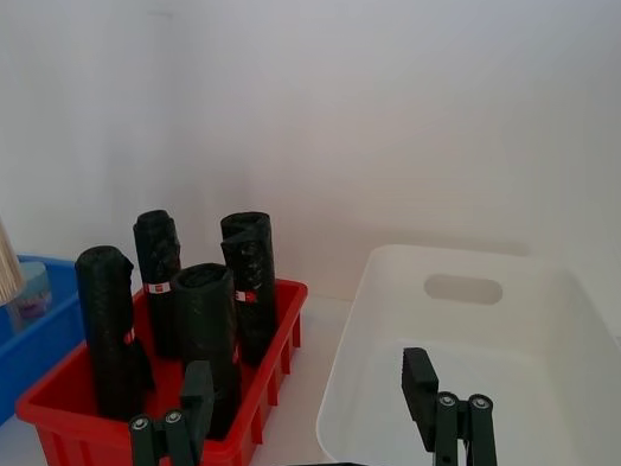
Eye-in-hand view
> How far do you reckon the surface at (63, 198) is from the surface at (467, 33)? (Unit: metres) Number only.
0.579
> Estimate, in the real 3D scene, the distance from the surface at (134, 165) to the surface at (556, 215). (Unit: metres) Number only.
0.520
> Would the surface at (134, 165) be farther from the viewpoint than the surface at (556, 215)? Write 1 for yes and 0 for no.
1
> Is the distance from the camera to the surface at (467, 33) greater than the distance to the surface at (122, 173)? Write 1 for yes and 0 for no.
0
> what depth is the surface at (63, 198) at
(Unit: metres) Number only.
0.672
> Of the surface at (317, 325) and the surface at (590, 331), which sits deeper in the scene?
surface at (317, 325)
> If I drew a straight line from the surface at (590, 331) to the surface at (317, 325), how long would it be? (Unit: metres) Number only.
0.285
